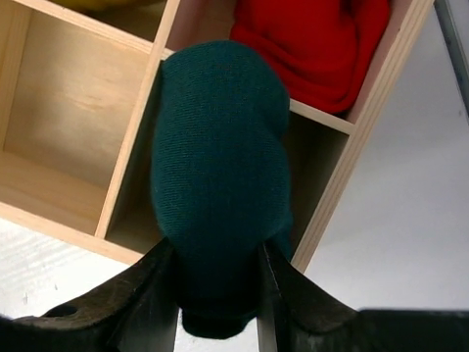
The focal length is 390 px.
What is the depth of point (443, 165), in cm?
19.0
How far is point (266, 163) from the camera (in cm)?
12.3
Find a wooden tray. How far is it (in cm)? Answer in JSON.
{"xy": [31, 90], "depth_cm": 18.5}
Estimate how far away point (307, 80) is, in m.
0.141
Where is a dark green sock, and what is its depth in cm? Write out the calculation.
Location: (220, 172)
Endpoints: (217, 41), (224, 337)
Span in pixels = √((224 - 217)² + (337 - 41)²) = 296 px
Physical span ≈ 9.8 cm
Depth = focal length × physical span / span in pixels = 390 × 9.8 / 296 = 12.9 cm
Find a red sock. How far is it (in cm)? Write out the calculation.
Location: (314, 17)
Endpoints: (231, 37), (380, 37)
Span in pixels = 380 - 231 = 149 px
Physical span ≈ 5.5 cm
Depth = focal length × physical span / span in pixels = 390 × 5.5 / 149 = 14.4 cm
